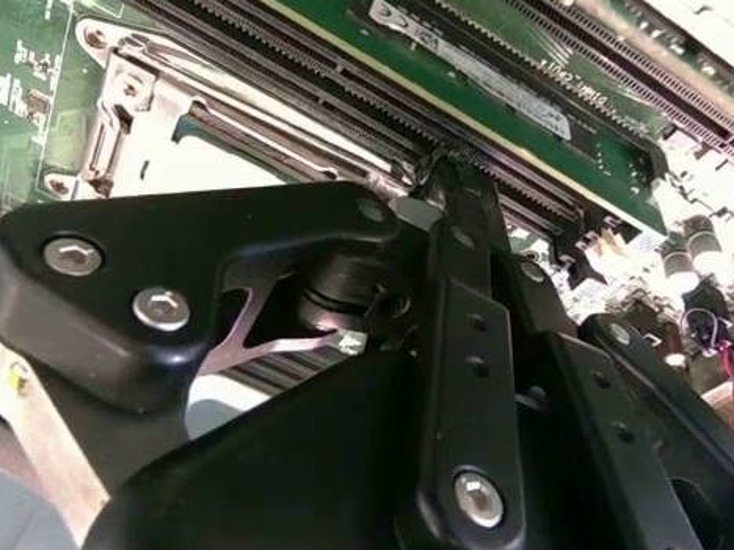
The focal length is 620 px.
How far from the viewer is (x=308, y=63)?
0.14 metres

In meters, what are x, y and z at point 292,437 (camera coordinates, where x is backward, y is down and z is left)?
(-0.072, 0.018, 0.008)

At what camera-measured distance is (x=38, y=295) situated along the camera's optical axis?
0.07 m

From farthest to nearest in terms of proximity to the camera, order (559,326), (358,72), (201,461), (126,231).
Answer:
(358,72)
(559,326)
(126,231)
(201,461)

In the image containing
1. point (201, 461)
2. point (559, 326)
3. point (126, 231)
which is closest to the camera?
point (201, 461)

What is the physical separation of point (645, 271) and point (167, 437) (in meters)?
0.14

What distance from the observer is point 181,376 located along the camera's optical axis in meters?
0.07

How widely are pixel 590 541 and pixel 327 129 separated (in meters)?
0.12

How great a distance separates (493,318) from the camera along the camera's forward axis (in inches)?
3.75

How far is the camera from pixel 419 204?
0.446 ft

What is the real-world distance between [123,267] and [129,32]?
0.302 ft

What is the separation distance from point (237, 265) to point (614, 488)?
0.191 feet

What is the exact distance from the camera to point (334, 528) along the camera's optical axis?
0.212 feet

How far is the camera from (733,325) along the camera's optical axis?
0.18 metres

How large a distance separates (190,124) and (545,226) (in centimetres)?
9.6

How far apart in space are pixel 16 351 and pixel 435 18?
0.321ft

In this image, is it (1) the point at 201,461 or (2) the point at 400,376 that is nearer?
(1) the point at 201,461

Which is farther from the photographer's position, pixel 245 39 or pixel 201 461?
pixel 245 39

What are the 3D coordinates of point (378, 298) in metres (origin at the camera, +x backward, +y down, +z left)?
(-0.116, 0.004, -0.002)

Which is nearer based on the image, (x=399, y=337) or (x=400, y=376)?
(x=400, y=376)

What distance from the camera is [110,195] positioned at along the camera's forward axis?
0.18 m

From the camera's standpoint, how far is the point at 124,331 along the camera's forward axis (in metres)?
0.07

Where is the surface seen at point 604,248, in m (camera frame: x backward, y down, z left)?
(-0.149, -0.007, -0.059)
